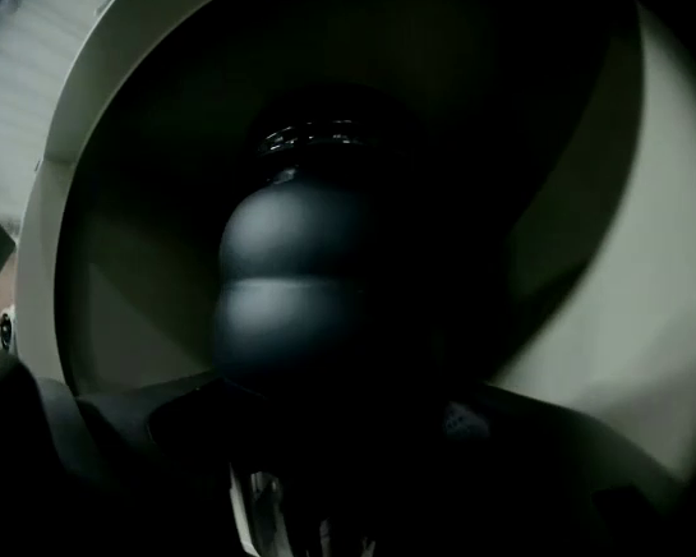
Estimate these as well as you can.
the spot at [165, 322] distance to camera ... 101 mm
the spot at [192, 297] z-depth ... 118 mm
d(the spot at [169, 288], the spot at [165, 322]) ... 25 mm
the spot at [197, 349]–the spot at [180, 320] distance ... 26 mm
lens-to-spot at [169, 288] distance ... 105 mm
